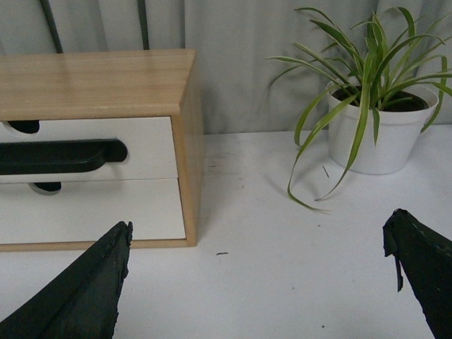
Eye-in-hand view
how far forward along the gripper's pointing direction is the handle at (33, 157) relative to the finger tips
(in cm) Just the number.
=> 20.7
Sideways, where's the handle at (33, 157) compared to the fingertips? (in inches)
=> left 8.1
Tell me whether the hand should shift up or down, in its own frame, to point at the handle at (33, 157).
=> down
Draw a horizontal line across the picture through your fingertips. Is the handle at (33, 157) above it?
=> yes
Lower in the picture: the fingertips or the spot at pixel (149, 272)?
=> the spot at pixel (149, 272)
